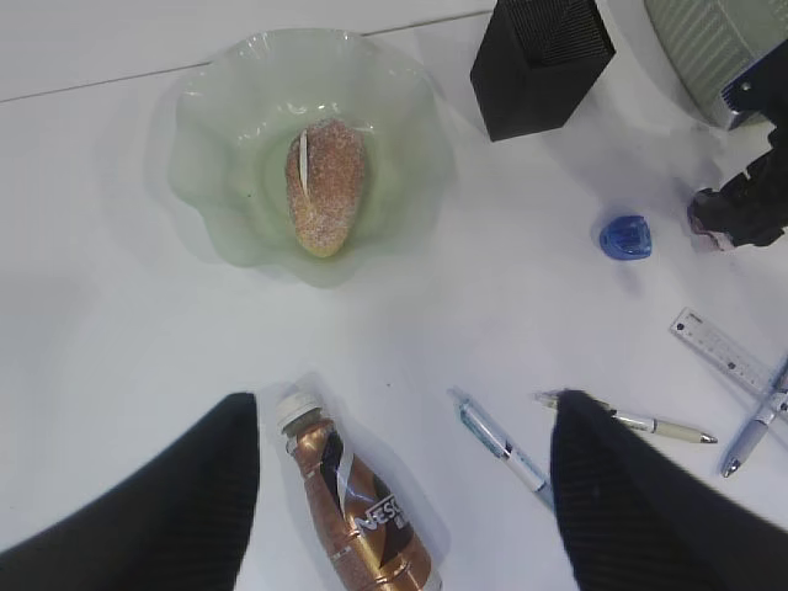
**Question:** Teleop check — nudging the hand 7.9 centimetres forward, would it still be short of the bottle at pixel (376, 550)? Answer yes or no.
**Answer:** yes

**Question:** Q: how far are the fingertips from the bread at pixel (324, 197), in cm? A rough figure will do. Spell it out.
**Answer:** thirty-five centimetres

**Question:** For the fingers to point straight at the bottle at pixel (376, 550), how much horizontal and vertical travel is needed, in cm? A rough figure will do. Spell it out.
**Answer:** left two centimetres / down twenty-three centimetres

